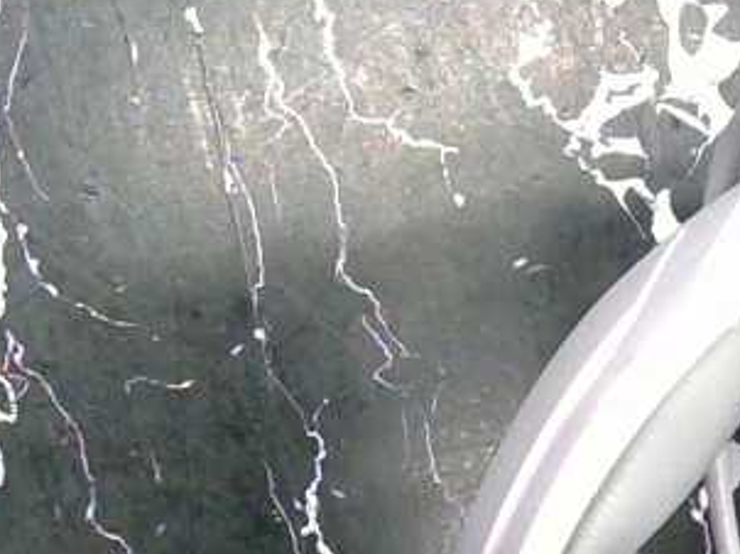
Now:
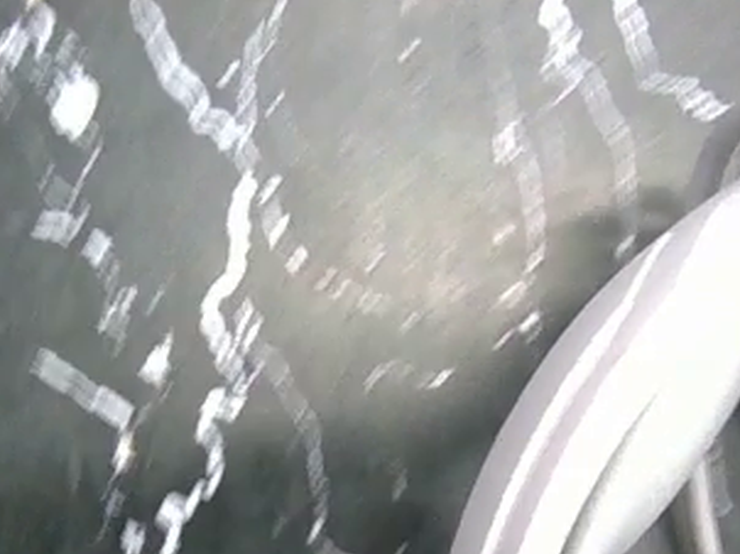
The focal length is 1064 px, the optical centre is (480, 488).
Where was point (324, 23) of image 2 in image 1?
[54, 83]
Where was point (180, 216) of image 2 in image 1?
out of view
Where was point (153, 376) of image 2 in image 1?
out of view
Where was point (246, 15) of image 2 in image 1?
out of view
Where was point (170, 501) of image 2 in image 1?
out of view
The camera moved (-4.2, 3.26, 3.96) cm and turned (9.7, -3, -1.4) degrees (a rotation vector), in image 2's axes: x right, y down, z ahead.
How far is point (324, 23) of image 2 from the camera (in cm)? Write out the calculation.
Match in image 1: (54, 83)
Lens distortion: small
With the camera's turn undone = (54, 83) rotated by (-9.7, 3, 1.4) degrees = (143, 275)
Parallax in y = 275 - 23 = 252 px
Pixels from centre = 275 - 488 = -213 px
Depth = (focal length * move down - pixels from centre * move ahead) / parallax = (1064 * 3.26 - (-213) * 3.96) / 252 = (3468.64 - (-843.48)) / 252 = 4312.12 / 252 = 17.1 cm
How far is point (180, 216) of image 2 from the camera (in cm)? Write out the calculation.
Match in image 1: out of view, so can't triangulate
Depth by eye ~ 17.0 cm
